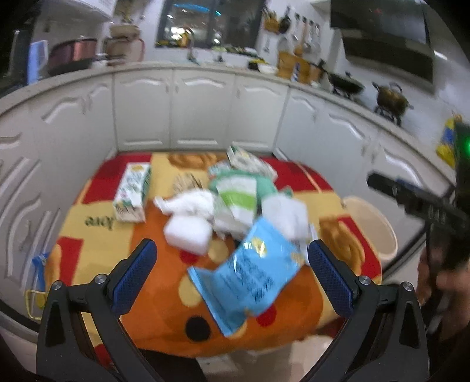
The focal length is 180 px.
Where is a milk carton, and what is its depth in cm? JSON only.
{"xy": [129, 202], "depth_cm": 22.9}
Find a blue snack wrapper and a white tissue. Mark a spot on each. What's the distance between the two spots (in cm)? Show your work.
Blue snack wrapper: at (245, 285), depth ~ 15.7 cm
White tissue: at (190, 234), depth ~ 21.6 cm
Gap in the image plane ~ 7.5 cm
Depth gap = 21.6 - 15.7 = 5.9 cm
Distance = sqrt(gap in the image plane**2 + depth gap**2) = sqrt(7.5**2 + 5.9**2) = 9.5 cm
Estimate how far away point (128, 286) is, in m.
0.067
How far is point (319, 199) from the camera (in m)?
0.375
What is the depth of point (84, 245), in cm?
18.9
